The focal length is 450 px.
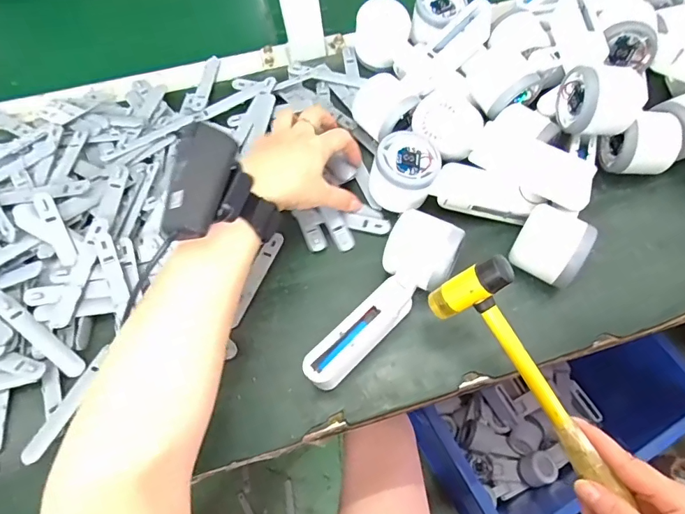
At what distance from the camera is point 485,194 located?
0.401 metres

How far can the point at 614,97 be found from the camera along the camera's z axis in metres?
0.402

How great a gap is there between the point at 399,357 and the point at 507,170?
0.190 meters

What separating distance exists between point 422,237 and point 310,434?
177 millimetres

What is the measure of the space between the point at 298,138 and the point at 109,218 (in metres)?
0.184

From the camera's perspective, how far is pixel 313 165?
366mm

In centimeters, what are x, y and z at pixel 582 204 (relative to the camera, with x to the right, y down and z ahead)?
(21.3, -4.6, 38.2)

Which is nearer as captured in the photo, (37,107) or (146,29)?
(37,107)

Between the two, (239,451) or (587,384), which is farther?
(587,384)

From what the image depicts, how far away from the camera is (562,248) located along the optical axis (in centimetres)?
34.7

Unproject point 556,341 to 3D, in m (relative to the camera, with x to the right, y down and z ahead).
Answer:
(0.182, 0.071, 0.369)

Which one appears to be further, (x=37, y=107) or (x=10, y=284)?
(x=37, y=107)

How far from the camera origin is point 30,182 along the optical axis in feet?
1.484

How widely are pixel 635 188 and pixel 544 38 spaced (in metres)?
0.191

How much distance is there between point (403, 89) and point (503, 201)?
15.6cm

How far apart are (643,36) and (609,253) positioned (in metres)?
0.210

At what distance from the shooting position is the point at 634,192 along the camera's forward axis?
42.6 centimetres

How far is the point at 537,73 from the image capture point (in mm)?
427

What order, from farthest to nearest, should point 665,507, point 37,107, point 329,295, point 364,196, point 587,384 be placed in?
point 587,384 > point 37,107 > point 364,196 > point 329,295 > point 665,507

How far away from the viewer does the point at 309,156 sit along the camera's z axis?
1.212ft

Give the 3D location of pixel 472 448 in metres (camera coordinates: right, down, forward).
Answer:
(0.264, 0.388, 0.893)

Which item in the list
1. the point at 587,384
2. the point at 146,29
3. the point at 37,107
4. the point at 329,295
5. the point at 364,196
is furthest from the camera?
the point at 146,29

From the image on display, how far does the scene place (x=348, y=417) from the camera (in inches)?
13.70
